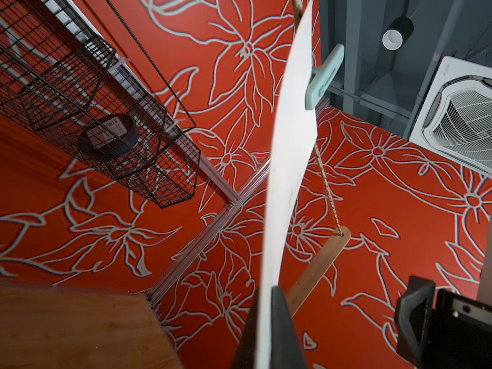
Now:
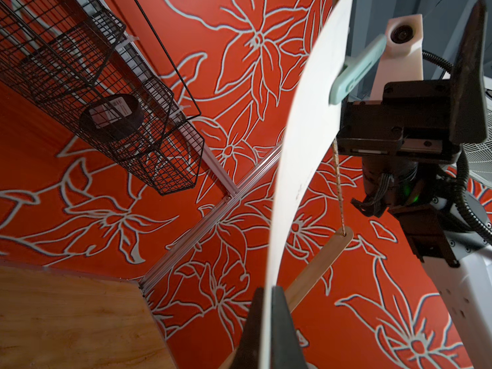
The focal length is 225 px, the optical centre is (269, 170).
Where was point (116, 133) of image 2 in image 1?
[113, 152]
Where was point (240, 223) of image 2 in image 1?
[243, 229]
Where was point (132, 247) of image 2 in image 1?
[138, 260]
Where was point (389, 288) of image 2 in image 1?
[394, 284]
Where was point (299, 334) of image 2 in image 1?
[307, 336]
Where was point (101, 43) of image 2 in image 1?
[93, 68]
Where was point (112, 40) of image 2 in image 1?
[105, 64]
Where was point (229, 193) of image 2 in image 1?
[230, 200]
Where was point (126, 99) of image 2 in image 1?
[121, 118]
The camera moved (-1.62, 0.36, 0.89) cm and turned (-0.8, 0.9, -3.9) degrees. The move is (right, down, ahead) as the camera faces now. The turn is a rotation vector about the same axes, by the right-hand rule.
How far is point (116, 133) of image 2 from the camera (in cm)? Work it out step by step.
In image 1: (113, 152)
Lens distortion: small
With the camera's turn undone = (113, 152) rotated by (0.8, -0.9, 3.9) degrees = (109, 138)
Disparity in x = 109 − 116 = -7 px, too small to triangulate
Depth ≈ 32.0 cm
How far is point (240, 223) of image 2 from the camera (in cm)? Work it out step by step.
In image 1: (243, 229)
Lens distortion: small
With the camera's turn undone = (243, 229) rotated by (0.8, -0.9, 3.9) degrees = (236, 224)
Disparity in x = 236 − 240 = -4 px, too small to triangulate
Depth ≈ 78.6 cm
